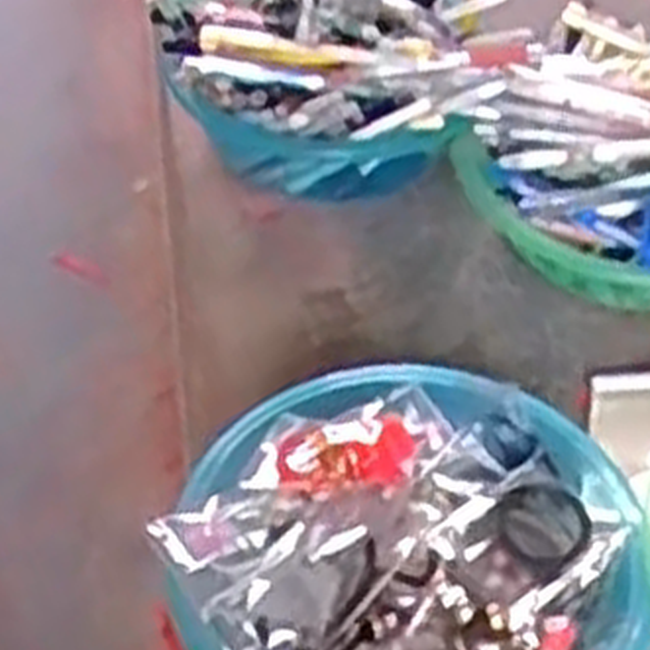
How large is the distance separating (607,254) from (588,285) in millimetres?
27

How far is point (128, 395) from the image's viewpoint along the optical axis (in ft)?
3.578

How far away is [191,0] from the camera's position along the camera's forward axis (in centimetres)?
95.2

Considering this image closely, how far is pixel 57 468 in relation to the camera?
1042mm

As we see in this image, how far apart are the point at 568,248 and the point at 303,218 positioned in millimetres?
193

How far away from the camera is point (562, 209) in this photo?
2.843 ft

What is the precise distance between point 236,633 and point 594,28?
1.582 ft

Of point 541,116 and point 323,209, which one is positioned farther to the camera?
point 323,209

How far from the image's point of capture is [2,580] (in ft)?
3.191

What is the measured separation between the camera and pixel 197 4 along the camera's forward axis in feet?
3.120

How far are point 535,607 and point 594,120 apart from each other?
321 millimetres

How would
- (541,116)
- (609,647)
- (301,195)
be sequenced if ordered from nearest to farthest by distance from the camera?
(609,647) → (541,116) → (301,195)

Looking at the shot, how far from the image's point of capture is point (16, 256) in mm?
1173

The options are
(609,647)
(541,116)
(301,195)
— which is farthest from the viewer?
(301,195)

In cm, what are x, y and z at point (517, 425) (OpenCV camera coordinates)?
(9.8, 5.0, 74.7)

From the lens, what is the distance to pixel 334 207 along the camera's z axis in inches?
38.39

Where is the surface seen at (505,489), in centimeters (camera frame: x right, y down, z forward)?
(8.6, 7.8, 70.5)

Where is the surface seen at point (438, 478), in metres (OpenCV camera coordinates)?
(0.055, 0.074, 0.714)

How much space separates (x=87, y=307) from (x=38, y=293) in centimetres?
4.2

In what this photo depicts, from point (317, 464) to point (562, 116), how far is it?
29.9 cm

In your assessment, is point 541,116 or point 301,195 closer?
point 541,116

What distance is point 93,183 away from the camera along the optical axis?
1.218 m
